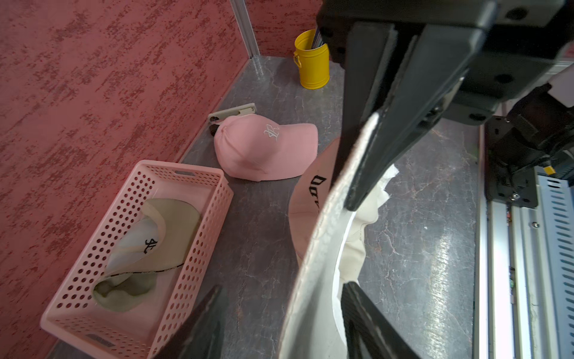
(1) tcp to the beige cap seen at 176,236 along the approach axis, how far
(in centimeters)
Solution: 28.2 centimeters
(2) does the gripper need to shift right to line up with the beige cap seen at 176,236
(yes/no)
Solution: no
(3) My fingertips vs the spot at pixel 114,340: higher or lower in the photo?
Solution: higher
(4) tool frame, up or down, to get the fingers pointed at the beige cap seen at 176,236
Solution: down
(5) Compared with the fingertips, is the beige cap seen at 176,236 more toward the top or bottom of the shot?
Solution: top
